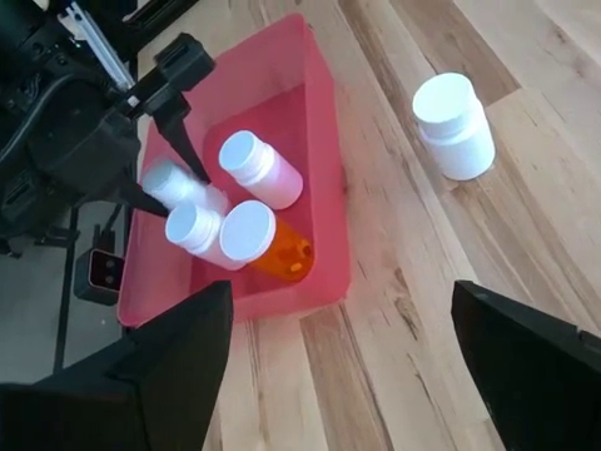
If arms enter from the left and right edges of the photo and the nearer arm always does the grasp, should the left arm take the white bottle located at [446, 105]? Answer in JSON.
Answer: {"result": "no"}
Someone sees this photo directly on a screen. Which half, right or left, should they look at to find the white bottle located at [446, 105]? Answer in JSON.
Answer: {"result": "right"}
